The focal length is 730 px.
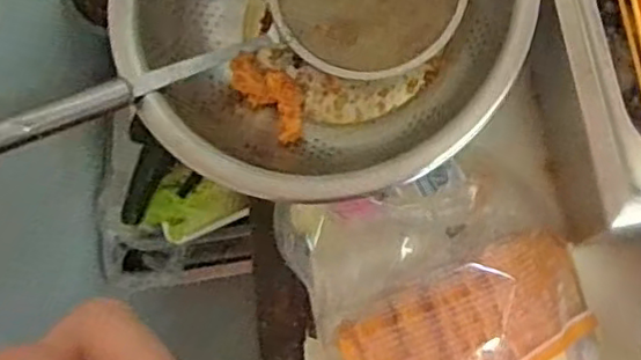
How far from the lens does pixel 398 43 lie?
1.665 feet

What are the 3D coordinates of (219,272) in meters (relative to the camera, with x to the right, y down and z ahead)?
(-0.104, 0.097, 0.856)

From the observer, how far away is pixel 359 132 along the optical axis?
1.667 feet

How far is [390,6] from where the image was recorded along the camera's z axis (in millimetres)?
512

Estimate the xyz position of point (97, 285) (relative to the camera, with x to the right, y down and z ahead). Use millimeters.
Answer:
(-222, 103, 828)

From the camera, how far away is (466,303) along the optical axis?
47.3 cm

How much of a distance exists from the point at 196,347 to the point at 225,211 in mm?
482

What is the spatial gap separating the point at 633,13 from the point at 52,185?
61.5 centimetres

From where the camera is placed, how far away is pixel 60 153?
806 millimetres

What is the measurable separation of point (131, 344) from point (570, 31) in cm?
29.7

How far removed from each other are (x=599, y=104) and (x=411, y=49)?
0.154 metres

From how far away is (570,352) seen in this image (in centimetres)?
46.9

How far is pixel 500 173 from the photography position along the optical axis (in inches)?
21.47

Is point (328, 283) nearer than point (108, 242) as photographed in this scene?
Yes

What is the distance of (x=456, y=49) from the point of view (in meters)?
0.491

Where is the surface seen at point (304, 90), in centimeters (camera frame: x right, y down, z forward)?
(-0.9, -6.5, 52.9)

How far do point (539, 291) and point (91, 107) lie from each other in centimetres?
29.8

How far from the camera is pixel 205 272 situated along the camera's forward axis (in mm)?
840

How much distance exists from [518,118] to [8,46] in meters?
0.486
